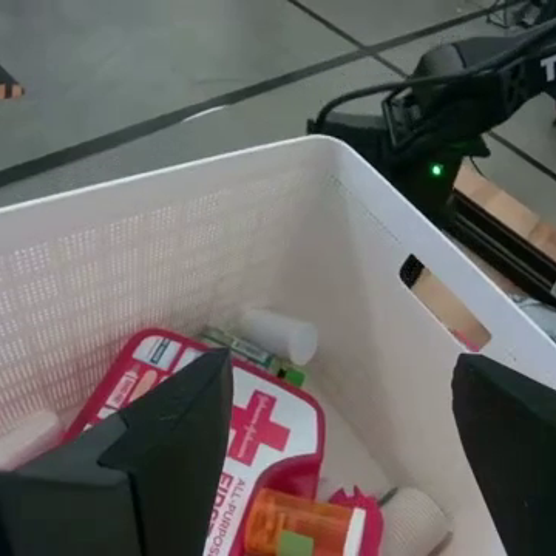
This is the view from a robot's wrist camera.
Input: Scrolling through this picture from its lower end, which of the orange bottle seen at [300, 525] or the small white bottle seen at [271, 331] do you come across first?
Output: the orange bottle
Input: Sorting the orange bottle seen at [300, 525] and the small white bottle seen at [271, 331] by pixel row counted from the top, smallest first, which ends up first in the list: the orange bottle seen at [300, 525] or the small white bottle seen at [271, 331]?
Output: the small white bottle
